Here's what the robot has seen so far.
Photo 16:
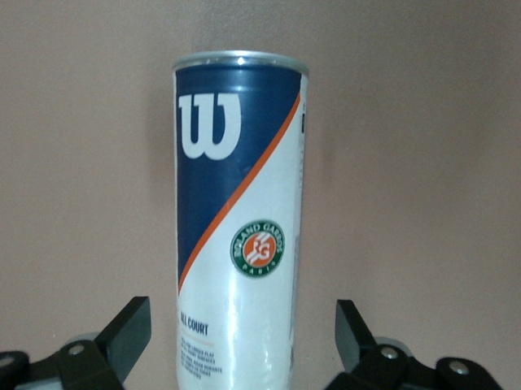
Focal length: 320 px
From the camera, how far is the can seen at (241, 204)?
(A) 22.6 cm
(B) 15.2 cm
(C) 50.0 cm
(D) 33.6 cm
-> (B) 15.2 cm
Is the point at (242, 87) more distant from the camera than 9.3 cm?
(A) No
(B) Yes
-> (B) Yes
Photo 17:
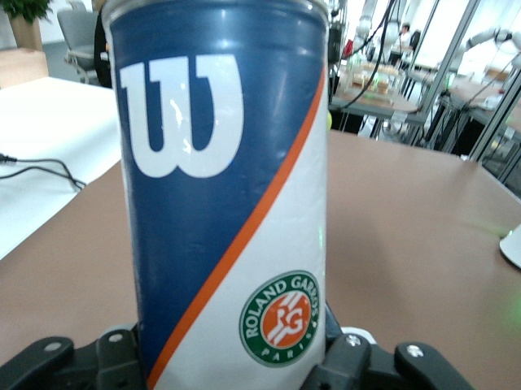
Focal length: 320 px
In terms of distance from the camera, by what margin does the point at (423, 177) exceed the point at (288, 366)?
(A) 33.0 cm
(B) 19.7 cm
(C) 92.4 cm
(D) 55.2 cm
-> (C) 92.4 cm
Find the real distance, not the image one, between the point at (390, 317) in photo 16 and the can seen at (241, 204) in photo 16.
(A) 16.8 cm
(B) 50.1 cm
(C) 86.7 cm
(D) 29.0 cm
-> (A) 16.8 cm
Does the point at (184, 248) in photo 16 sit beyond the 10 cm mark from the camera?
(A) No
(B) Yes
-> (B) Yes
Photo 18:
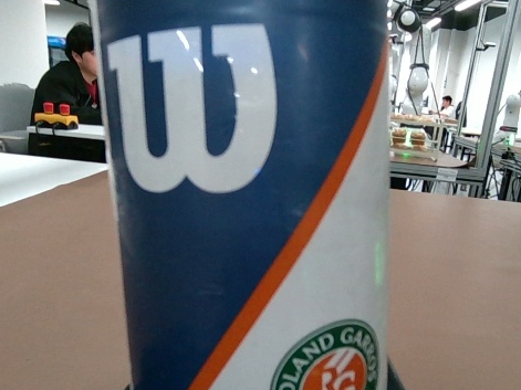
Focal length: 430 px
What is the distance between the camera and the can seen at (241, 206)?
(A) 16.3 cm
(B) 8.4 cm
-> (B) 8.4 cm
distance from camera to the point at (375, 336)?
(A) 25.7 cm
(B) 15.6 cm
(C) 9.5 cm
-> (C) 9.5 cm
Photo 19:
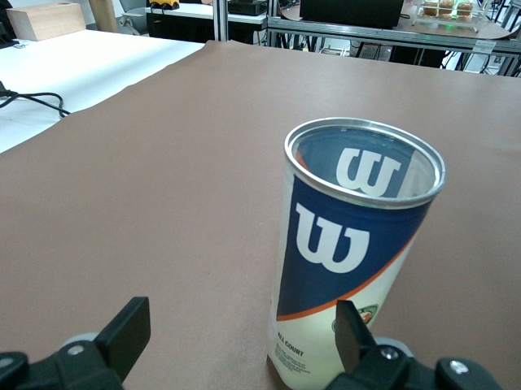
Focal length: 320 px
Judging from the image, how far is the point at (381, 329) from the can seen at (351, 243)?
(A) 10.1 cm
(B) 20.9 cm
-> (B) 20.9 cm
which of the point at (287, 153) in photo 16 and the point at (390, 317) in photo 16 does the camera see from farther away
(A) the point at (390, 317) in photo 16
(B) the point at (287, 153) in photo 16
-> (A) the point at (390, 317) in photo 16
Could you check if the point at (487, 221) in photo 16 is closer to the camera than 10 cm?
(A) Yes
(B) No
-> (B) No
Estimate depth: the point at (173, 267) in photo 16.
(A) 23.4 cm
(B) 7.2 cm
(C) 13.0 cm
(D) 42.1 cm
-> (A) 23.4 cm
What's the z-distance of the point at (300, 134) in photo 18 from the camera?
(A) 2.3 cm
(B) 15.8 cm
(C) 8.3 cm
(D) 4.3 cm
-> (C) 8.3 cm
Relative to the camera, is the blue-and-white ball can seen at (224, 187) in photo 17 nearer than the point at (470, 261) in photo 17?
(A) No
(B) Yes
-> (B) Yes
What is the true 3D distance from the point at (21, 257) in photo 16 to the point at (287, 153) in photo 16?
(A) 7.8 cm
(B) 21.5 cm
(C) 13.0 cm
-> (B) 21.5 cm
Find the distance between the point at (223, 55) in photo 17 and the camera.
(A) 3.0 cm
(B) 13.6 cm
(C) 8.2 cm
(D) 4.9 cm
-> (C) 8.2 cm
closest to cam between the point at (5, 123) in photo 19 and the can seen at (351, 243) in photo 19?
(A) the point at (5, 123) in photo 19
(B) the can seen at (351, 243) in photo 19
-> (B) the can seen at (351, 243) in photo 19
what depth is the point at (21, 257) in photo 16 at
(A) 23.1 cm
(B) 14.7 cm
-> (A) 23.1 cm
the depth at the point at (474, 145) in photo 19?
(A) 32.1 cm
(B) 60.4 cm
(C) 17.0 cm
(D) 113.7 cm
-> (B) 60.4 cm
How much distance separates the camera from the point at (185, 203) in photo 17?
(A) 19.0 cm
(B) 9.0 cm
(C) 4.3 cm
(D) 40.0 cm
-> (B) 9.0 cm
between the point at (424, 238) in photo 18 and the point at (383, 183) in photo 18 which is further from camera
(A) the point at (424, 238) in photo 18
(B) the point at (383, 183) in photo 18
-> (A) the point at (424, 238) in photo 18
